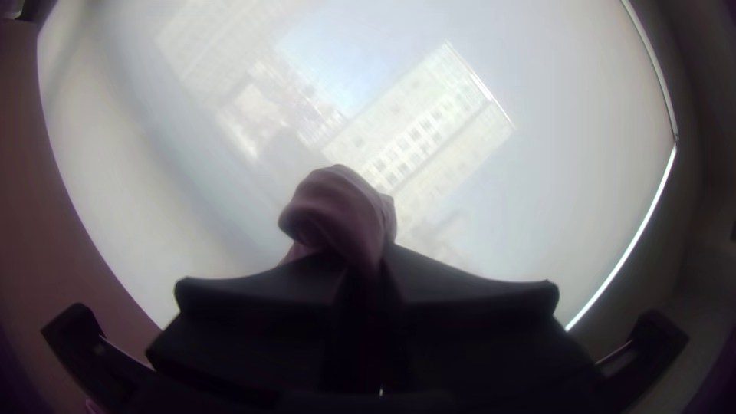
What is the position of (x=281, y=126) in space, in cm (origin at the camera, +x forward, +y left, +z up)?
(35.4, 12.3, 6.9)

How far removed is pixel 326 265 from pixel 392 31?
0.372m

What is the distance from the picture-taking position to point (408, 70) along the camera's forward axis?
0.358m

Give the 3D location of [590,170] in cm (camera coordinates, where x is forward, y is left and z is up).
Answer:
(39.5, -45.2, 1.1)

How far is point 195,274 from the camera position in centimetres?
36.1

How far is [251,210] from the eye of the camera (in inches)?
14.29

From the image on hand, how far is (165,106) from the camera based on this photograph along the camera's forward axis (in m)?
0.330

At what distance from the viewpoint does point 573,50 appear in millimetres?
369

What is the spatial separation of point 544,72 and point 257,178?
0.515 metres

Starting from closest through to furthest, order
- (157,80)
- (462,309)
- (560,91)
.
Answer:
(462,309) < (157,80) < (560,91)

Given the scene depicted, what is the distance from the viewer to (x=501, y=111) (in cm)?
37.3

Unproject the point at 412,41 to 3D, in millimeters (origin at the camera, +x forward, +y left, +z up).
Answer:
(353, -65, 201)

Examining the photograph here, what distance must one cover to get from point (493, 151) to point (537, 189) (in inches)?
4.62

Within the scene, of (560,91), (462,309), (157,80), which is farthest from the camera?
(560,91)

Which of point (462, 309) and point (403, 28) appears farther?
point (403, 28)

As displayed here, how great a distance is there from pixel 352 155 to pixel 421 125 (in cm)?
10.7

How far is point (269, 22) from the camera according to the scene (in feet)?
1.090

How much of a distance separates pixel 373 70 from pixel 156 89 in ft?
1.221

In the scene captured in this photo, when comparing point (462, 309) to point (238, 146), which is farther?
point (238, 146)

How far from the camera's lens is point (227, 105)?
343mm

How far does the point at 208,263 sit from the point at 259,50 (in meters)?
0.349

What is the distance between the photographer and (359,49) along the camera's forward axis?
349 millimetres
